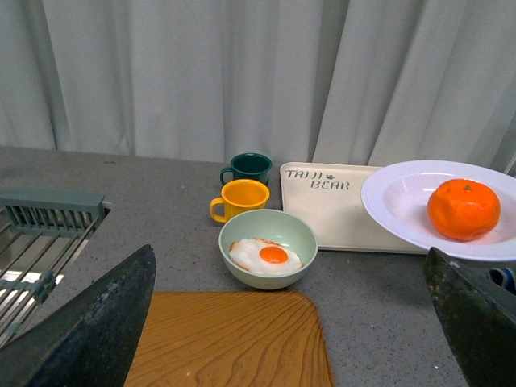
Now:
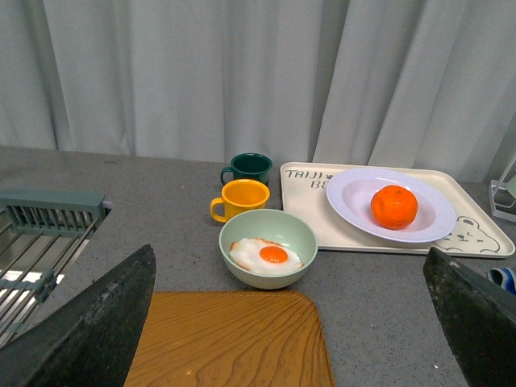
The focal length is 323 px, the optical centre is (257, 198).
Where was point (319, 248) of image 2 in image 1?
[319, 249]
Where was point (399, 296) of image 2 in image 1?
[399, 296]
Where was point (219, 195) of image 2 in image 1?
[219, 195]
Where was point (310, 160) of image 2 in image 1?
[310, 160]
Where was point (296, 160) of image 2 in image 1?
[296, 160]
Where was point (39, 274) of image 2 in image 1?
[39, 274]
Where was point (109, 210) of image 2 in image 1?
[108, 210]
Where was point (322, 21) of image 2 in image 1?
[322, 21]
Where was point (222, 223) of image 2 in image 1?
[222, 223]
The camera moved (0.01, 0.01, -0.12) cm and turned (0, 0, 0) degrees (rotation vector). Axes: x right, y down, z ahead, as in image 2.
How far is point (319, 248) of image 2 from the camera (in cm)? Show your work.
Match in image 1: (319, 249)
Lens distortion: small
Corrected for the turn = (319, 249) rotated by (0, 0, 0) degrees = (319, 249)
Shift in y = 249 - 248 = 1 px, too small to triangulate
Estimated depth: about 50.8 cm
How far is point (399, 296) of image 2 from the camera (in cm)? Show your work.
Match in image 1: (399, 296)
Lens distortion: small
Corrected for the turn = (399, 296) rotated by (0, 0, 0) degrees = (399, 296)
Shift in x = 399 - 399 = 0 px, too small to triangulate
Estimated depth: about 43.9 cm
